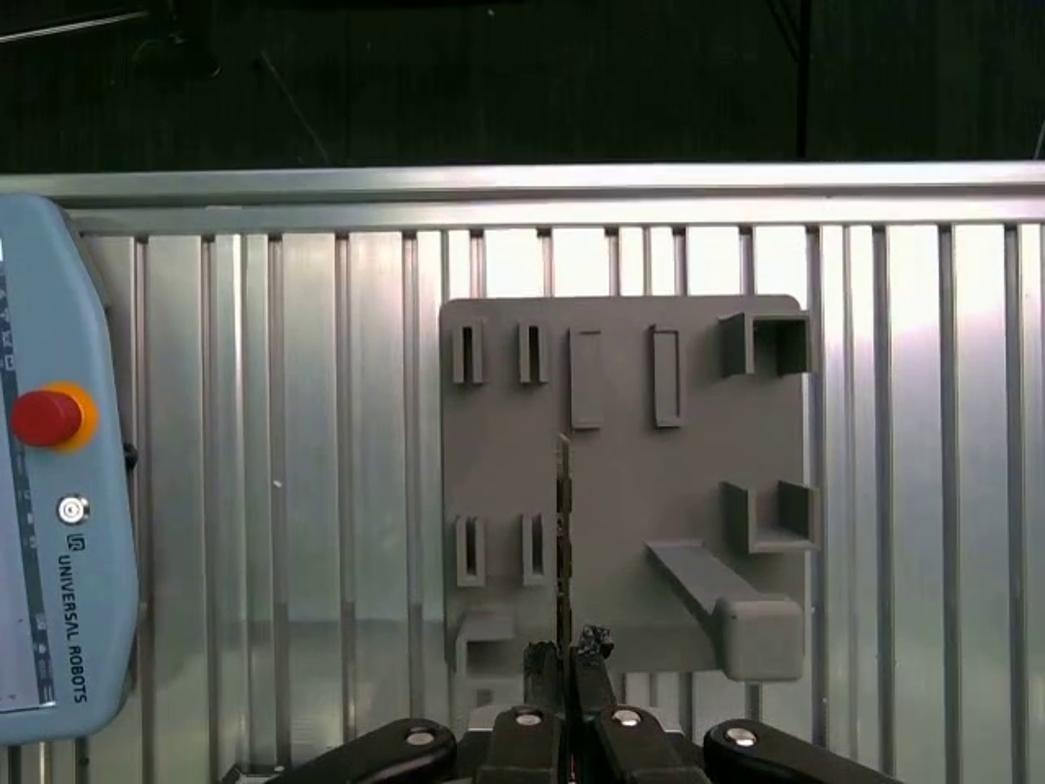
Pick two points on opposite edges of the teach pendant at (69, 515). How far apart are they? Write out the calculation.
Actual size ≈ 27.5 cm
Opposite edges: (69, 226), (69, 739)
Size in the image = 739 - 226 = 513 px
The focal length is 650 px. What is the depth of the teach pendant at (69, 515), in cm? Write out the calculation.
Distance = focal length · actual size / size in the image = 650 · 27.5 / 513 = 34.8 cm
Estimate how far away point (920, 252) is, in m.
0.38
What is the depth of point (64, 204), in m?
0.38
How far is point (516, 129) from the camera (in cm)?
122.5
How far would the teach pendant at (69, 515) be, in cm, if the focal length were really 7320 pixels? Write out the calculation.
Distance = focal length · actual size / size in the image = 7320 · 27.5 / 513 = 392.4 cm
